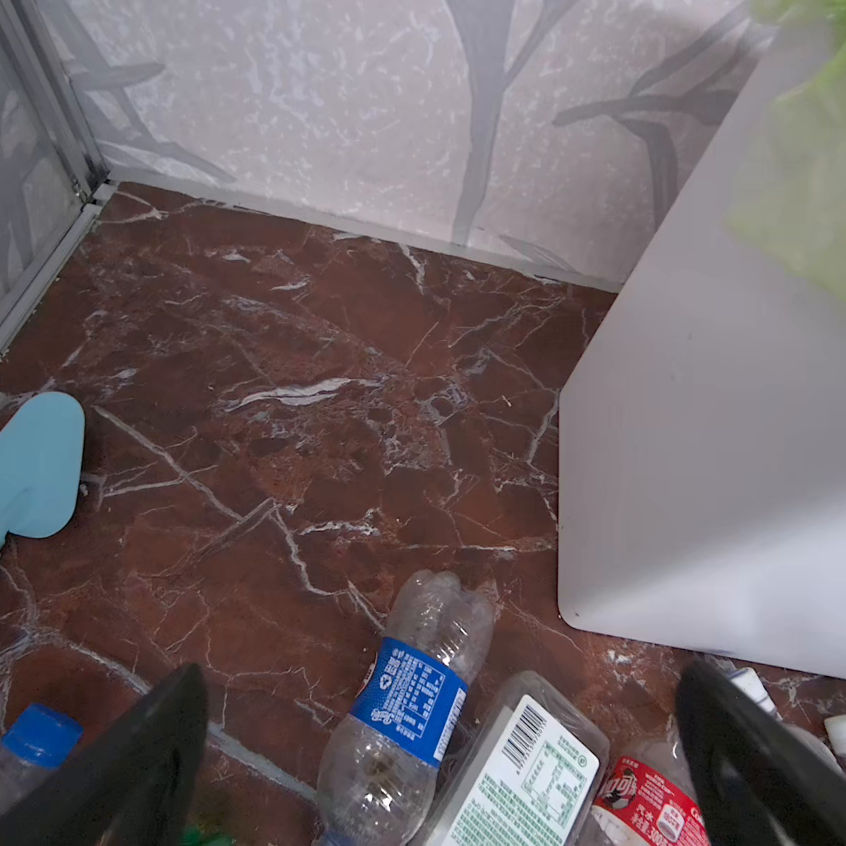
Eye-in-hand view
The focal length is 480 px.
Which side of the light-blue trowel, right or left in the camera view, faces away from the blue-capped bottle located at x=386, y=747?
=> left
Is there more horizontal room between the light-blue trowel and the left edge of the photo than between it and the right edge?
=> no
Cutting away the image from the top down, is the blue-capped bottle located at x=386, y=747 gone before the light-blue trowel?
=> no
